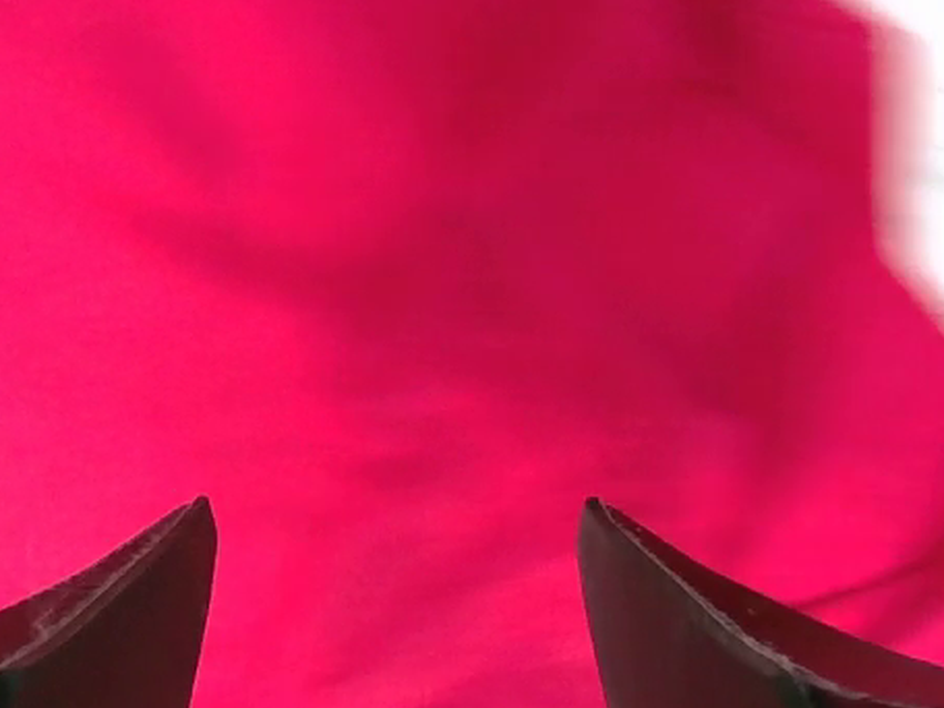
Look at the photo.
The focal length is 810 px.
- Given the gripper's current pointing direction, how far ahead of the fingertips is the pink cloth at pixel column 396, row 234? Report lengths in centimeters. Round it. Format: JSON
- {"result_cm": 5}
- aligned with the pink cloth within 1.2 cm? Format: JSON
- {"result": false}
